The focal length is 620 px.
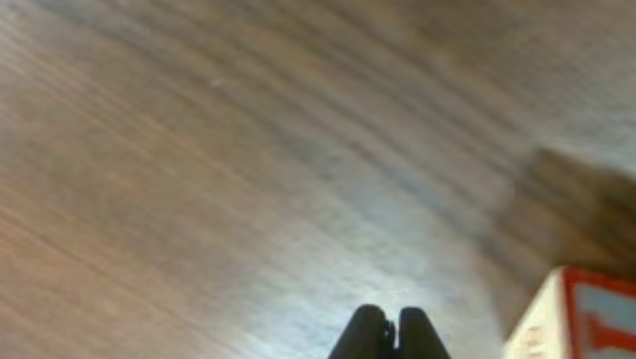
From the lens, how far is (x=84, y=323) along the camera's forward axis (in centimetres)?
17.9

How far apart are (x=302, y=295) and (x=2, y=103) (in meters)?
0.077

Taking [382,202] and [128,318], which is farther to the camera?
[128,318]

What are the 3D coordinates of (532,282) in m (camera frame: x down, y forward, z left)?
(0.022, 0.131, -0.046)

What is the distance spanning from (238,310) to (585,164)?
0.092 meters

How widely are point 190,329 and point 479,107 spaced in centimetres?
10.1

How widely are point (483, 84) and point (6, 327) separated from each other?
0.154 meters

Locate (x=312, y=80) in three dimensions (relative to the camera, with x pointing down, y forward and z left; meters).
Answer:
(-0.018, 0.113, 0.001)

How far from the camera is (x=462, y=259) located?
131 millimetres

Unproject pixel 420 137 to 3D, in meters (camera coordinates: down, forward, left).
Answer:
(-0.008, 0.115, -0.019)

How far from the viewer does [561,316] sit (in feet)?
0.380

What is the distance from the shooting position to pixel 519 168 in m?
0.114

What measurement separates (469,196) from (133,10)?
0.072 meters

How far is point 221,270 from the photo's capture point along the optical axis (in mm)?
152

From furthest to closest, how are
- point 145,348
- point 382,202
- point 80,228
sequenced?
point 145,348
point 80,228
point 382,202

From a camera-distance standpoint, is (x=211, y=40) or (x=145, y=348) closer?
(x=211, y=40)

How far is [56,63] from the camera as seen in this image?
0.409ft

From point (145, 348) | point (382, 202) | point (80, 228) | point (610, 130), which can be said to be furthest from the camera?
point (145, 348)

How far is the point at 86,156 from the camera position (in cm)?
13.9

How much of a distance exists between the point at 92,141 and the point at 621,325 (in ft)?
0.372

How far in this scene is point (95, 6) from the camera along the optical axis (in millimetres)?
114

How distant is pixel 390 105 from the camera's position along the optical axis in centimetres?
11.2

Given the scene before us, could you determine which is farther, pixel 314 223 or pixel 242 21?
pixel 314 223
